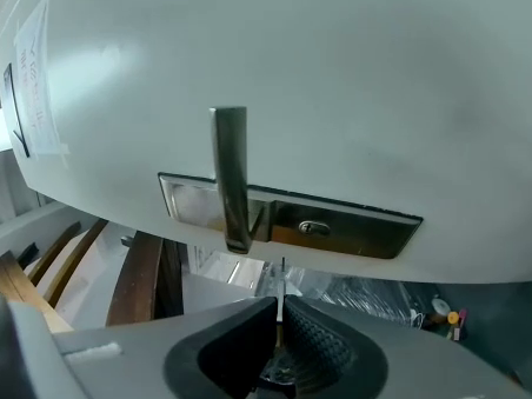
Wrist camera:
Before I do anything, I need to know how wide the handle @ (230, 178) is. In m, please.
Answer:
0.021 metres
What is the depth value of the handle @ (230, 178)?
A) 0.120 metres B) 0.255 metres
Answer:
A
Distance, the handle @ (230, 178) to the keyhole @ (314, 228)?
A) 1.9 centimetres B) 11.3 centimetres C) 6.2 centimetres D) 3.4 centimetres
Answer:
B
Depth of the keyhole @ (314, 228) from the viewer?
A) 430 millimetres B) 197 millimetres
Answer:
B
